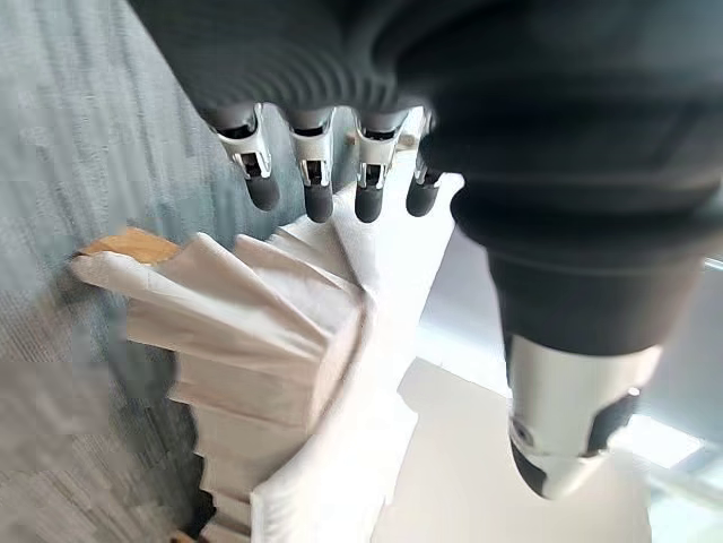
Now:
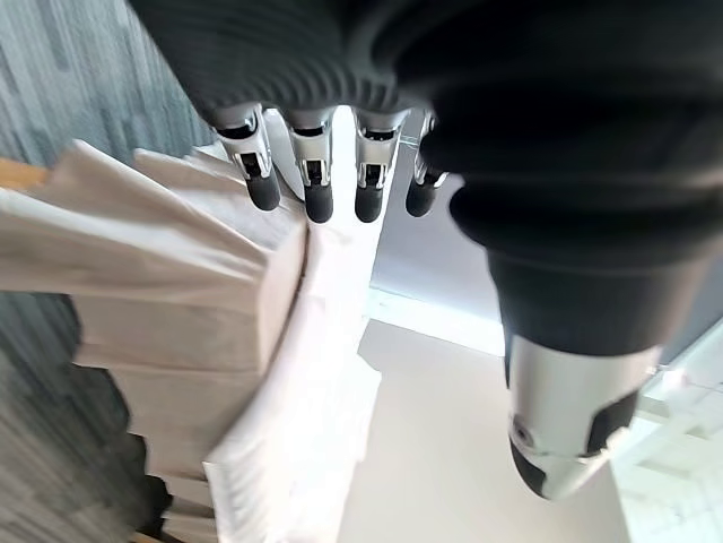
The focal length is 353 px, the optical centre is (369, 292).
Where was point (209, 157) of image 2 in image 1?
[291, 237]
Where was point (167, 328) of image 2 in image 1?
[242, 384]
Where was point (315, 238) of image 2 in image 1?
[368, 321]
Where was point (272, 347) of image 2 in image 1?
[322, 411]
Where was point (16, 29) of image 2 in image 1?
[160, 131]
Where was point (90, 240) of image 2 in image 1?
[200, 316]
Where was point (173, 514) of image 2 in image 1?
[214, 524]
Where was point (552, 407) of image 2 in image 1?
on the gripper
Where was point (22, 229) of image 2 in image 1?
[152, 301]
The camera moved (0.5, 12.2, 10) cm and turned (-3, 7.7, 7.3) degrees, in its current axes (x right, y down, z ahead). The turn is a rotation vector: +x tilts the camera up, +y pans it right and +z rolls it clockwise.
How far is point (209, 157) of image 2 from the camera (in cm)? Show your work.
Match in image 1: (291, 237)
Lens distortion: small
Without the rotation = (291, 237) rotated by (3, -7.7, -7.3) degrees = (231, 229)
Shift in y = 229 - 157 = 72 px
Pixels from centre = 229 - 292 = -63 px
Depth = (focal length × move down - pixels from centre × move ahead) / shift = (353 × 12.2 - (-63) × 10) / 72 = (4306.6 - (-630)) / 72 = 4936.6 / 72 = 68.6 cm
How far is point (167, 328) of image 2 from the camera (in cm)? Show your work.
Match in image 1: (242, 384)
Lens distortion: small
Without the rotation = (242, 384) rotated by (3, -7.7, -7.3) degrees = (200, 388)
Shift in y = 388 - 328 = 60 px
Pixels from centre = 388 - 292 = 96 px
Depth = (focal length × move down - pixels from centre × move ahead) / shift = (353 × 12.2 - 96 × 10) / 60 = (4306.6 - 960) / 60 = 3346.6 / 60 = 55.8 cm
